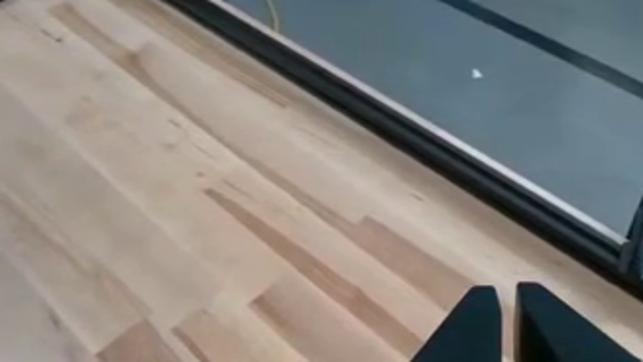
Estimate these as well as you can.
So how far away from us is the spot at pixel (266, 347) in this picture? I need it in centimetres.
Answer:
around 43.1 centimetres
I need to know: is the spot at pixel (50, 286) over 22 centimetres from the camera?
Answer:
yes
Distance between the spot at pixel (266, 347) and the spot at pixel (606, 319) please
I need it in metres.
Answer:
around 0.229 metres
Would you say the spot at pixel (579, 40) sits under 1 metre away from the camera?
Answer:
no
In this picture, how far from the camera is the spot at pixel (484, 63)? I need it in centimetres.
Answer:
around 203.4 centimetres
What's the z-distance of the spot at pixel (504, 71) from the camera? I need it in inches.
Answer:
around 78.4 inches
